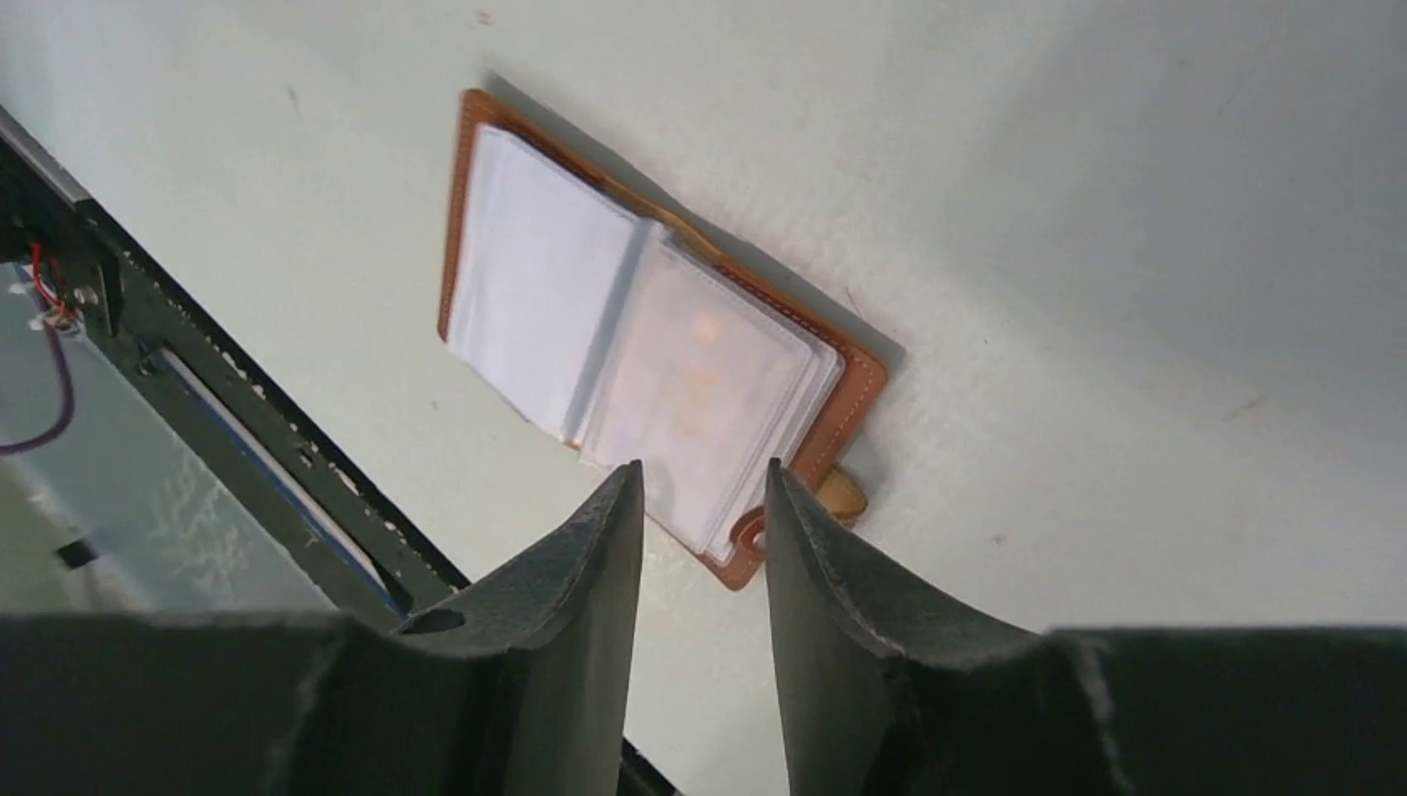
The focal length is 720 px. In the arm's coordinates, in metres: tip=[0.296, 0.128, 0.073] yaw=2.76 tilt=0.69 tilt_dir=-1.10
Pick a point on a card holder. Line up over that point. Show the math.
Card holder: at (861, 380)
Spot straight below the gripper: (812, 382)
Error right in the image ≈ 0.011 m
Error up in the image ≈ 0.002 m
Image right, in the arm's axes = (cos(yaw), sin(yaw)) = (cos(2.76), sin(2.76)) = (-0.928, 0.372)
Image up, in the arm's axes = (-sin(yaw), cos(yaw)) = (-0.372, -0.928)
Move = error right × image right + error up × image up = 0.011 × (-0.928, 0.372) + 0.002 × (-0.372, -0.928) = (-0.011, 0.002) m
Goal = tip + move = (0.296, 0.128) + (-0.011, 0.002) = (0.285, 0.130) m
Length of the move = √((-0.011)² + 0.002²) = 0.011 m
Lined up already (within 0.02 m)? 0.011 < 0.02, so yes
